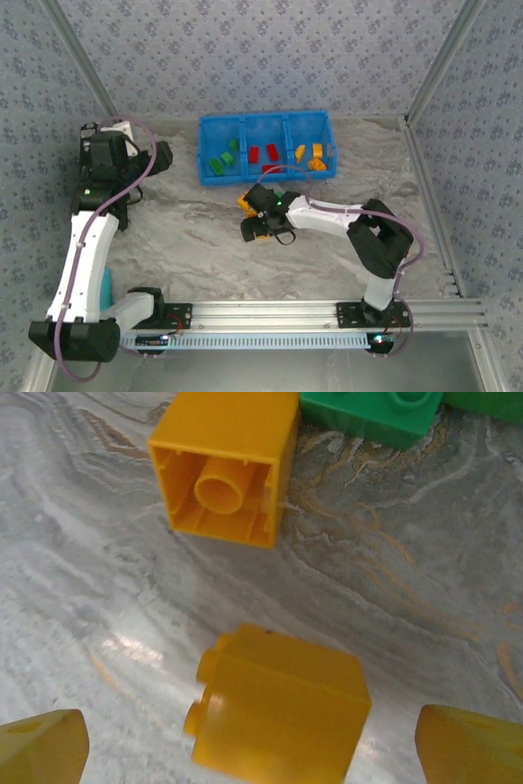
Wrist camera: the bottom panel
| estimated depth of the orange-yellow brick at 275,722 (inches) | 3.5 |
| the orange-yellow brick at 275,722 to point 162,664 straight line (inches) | 2.1 |
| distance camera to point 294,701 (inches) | 3.4 |
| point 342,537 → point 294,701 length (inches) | 2.0 |
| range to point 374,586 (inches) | 4.4 |
